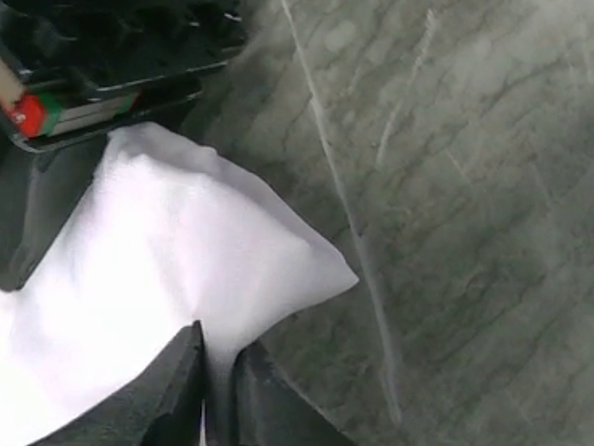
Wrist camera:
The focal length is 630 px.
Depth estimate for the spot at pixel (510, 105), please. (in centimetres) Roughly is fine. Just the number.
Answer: 19
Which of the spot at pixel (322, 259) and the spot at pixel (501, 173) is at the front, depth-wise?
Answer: spot at pixel (322, 259)
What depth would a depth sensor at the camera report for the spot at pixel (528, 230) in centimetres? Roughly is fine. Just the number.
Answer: 19
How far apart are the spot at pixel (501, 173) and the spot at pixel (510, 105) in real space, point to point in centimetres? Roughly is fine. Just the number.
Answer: 2
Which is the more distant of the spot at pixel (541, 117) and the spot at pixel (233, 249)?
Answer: spot at pixel (541, 117)
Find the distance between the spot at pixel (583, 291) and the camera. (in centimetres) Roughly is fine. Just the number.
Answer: 19
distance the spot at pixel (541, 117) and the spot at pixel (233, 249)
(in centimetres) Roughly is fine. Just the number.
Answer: 10
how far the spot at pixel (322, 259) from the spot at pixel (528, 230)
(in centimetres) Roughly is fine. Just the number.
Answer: 7
